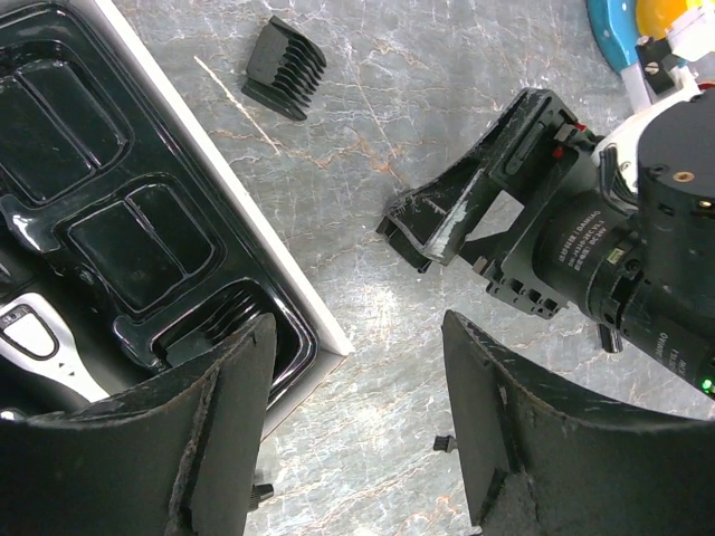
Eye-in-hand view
Question: What sign is the black moulded tray at pixel (x=105, y=194)'s horizontal offset from centre if leftward counts as positive, negative or positive? Format: JSON
Answer: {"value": "positive"}

Question: To drag the black moulded tray at pixel (x=105, y=194) away from the centre of the photo, which way should it be pulled, left or right? Format: JSON
Answer: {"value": "left"}

